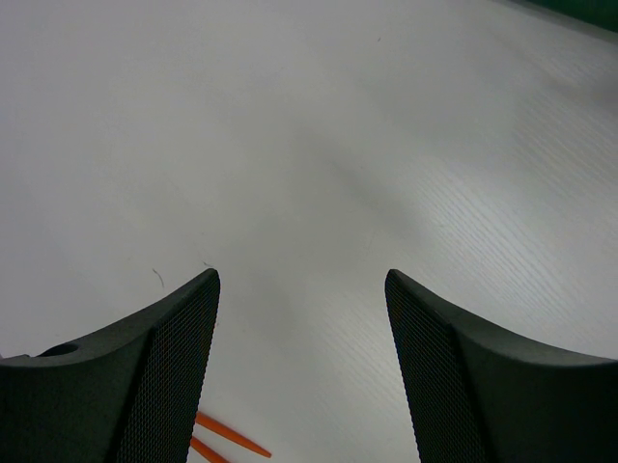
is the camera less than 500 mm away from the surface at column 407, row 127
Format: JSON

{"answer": true}

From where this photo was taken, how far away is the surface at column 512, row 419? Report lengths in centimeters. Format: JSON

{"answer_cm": 6.2}

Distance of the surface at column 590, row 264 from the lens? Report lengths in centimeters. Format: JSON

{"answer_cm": 26.7}

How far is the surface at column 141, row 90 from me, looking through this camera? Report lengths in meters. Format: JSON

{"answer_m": 0.351}

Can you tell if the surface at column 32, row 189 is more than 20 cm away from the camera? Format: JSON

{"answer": true}

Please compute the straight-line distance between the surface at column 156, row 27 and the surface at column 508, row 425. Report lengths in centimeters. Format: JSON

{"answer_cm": 39.7}

